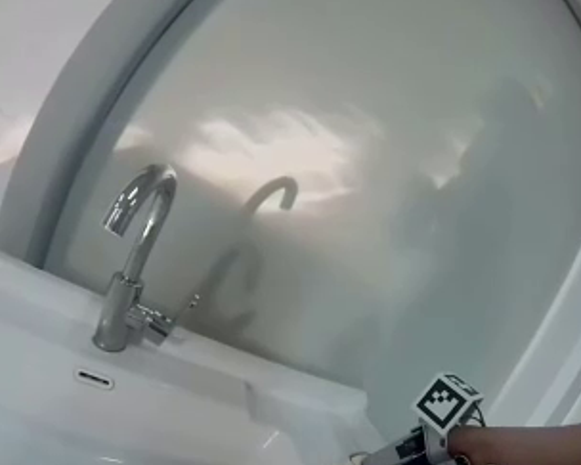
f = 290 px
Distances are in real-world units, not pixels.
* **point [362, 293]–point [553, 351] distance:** 94.6 centimetres
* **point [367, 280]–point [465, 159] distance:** 43.6 centimetres
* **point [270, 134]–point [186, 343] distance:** 43.4 centimetres
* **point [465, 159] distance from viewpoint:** 73.4 centimetres
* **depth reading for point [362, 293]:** 68.1 centimetres
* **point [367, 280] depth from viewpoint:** 68.2 centimetres
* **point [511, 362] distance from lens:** 85.7 centimetres
